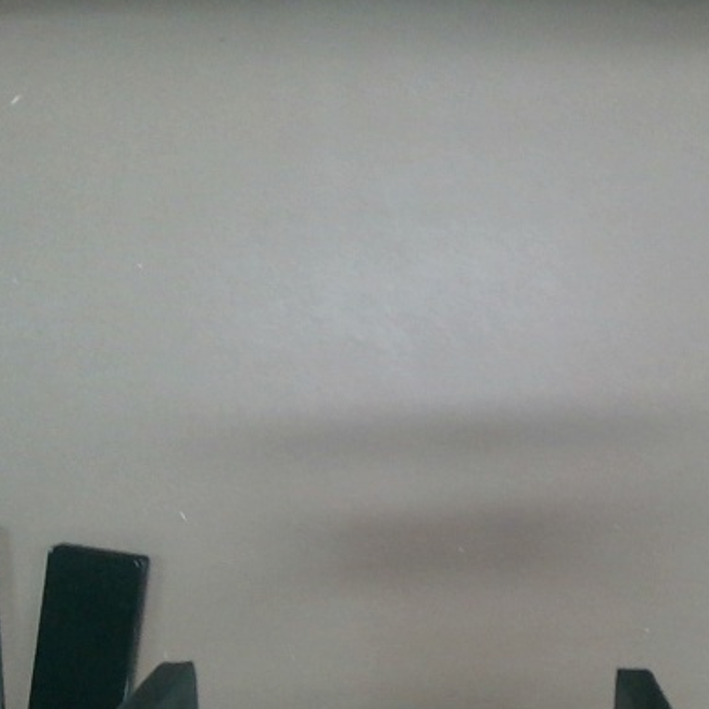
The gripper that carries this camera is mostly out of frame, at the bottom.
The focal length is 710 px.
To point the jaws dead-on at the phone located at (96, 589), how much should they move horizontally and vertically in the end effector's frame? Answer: left 10.1 inches, down 4.0 inches
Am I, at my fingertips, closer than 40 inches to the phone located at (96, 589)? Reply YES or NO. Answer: YES
